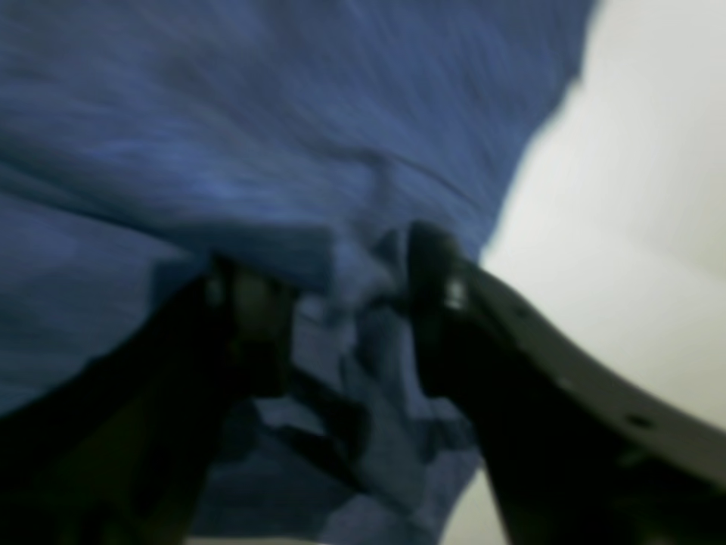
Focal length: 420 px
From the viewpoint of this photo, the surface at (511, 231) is 16.6 centimeters away.
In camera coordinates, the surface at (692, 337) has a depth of 20.7 centimeters.
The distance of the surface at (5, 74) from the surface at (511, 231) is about 16.0 centimeters.
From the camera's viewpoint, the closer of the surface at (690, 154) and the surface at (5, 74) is the surface at (5, 74).
